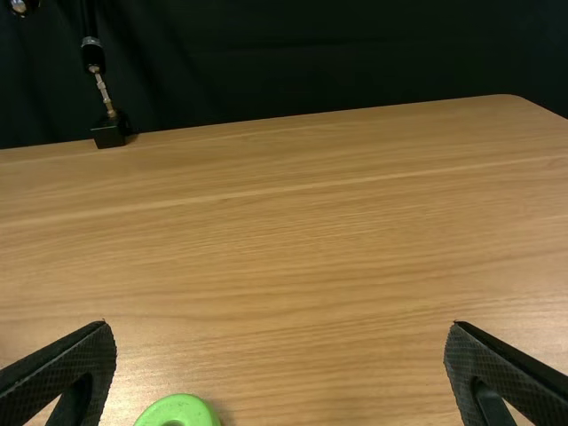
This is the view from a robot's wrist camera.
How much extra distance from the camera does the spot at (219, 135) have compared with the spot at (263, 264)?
The extra depth of the spot at (219, 135) over the spot at (263, 264) is 9.6 inches.

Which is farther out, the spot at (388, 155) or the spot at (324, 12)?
Checking the spot at (388, 155) against the spot at (324, 12), the farther from the camera turns out to be the spot at (324, 12).

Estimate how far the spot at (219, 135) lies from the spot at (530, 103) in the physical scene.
The distance from the spot at (530, 103) to the spot at (219, 135) is 20.3 inches.

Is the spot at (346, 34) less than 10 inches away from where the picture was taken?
No

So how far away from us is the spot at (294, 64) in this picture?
The camera is separated from the spot at (294, 64) by 25.5 inches.

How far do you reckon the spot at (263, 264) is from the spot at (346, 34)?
Measured point to point, the spot at (263, 264) and the spot at (346, 34) are 19.7 inches apart.

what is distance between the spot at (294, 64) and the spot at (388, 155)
As the crow flies, the spot at (294, 64) to the spot at (388, 155) is 11.8 inches.

